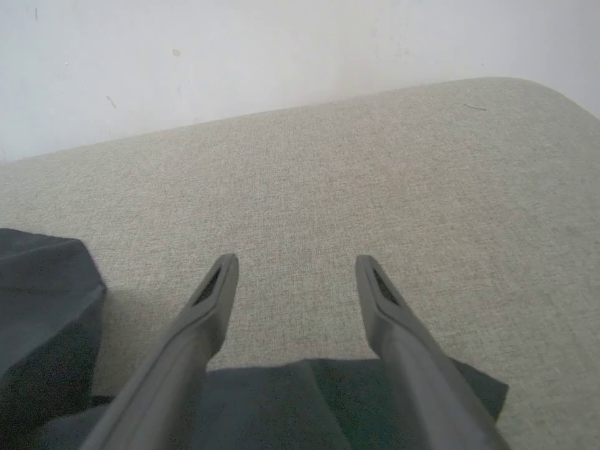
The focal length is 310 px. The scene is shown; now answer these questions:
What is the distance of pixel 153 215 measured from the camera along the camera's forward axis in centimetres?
23.6

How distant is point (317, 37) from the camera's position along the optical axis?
41.0 centimetres

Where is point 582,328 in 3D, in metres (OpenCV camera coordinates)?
(0.139, 0.051, 0.149)

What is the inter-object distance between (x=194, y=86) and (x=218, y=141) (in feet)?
0.638

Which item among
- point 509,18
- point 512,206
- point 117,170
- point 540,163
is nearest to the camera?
point 512,206

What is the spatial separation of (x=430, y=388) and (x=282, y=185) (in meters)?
0.194

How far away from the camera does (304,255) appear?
0.192 m

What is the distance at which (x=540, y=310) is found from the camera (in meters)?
0.156

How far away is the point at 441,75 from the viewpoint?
1.511 ft

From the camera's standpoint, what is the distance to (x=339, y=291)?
173 mm

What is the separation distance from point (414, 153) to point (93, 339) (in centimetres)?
25.5

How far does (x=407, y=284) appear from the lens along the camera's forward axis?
0.566 feet

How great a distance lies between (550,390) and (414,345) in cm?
11.2

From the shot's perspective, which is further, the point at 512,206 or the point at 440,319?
the point at 512,206

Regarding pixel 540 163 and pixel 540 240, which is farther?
pixel 540 163

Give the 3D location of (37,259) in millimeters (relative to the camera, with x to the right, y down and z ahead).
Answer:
(-169, 22, 192)

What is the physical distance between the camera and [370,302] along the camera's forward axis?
3.48 inches

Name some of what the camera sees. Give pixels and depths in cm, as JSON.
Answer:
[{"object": "table", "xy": [460, 205], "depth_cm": 20.8}, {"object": "white wall", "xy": [211, 56], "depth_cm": 41.8}]
